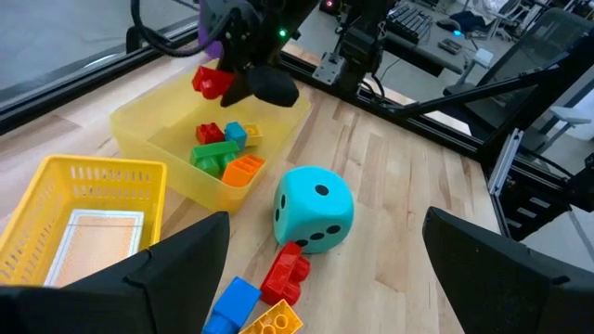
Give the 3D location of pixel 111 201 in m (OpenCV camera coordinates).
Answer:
(-0.212, 0.036, 0.337)

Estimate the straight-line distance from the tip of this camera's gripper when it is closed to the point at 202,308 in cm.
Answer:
4.9

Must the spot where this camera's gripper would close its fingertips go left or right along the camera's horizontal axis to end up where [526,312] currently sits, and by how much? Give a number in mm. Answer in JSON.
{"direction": "right", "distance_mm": 39}

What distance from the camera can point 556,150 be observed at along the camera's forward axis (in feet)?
9.333

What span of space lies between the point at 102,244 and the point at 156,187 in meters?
0.080

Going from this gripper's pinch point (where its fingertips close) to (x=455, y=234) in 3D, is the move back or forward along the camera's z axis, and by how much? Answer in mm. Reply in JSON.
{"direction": "back", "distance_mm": 22}

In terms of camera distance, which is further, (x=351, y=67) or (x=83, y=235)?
(x=351, y=67)

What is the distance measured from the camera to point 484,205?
1.912ft

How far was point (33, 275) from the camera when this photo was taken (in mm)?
254

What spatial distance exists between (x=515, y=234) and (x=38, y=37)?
2.799 metres

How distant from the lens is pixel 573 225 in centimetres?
227.6

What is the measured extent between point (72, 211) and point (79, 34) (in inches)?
99.24

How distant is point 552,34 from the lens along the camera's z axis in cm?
155.1

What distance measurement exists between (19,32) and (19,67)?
0.427m

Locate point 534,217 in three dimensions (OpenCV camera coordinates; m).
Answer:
(0.579, 0.118, 0.735)

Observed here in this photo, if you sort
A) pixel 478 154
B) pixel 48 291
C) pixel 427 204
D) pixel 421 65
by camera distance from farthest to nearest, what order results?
pixel 421 65 > pixel 478 154 > pixel 427 204 > pixel 48 291

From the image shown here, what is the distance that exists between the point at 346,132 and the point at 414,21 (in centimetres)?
78.3

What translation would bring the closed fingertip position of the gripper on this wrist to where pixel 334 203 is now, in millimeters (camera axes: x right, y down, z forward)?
(29, 19, 233)

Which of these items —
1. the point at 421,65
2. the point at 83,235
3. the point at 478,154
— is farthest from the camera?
the point at 421,65

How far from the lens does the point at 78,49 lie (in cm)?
202.7

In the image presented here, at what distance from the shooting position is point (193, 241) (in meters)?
0.079

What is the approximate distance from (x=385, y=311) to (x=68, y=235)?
0.345 meters

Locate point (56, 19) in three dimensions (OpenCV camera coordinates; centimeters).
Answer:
(-179.5, -111.2, 219.4)

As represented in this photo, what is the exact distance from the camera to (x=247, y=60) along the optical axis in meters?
0.385

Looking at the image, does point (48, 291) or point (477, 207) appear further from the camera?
point (477, 207)

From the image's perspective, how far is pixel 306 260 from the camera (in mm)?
345

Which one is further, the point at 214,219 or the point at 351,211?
the point at 351,211
